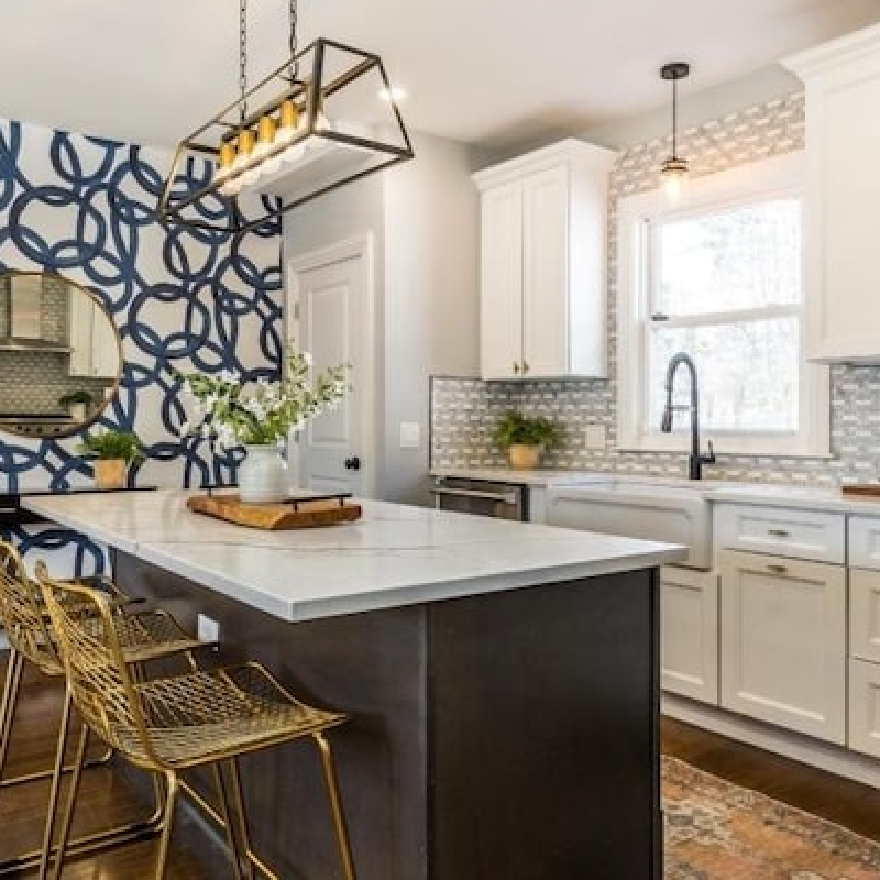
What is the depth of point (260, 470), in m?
2.504
